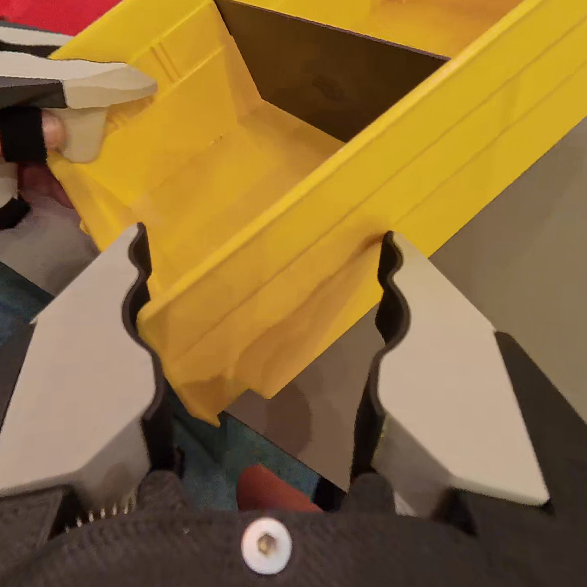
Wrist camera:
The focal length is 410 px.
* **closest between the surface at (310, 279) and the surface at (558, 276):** The surface at (310, 279).
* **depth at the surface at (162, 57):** 23.9cm.
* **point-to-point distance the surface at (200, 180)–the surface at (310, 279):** 16.7cm.
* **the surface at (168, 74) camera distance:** 24.6cm.
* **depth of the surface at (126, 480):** 6.8cm.
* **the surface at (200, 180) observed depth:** 26.8cm.
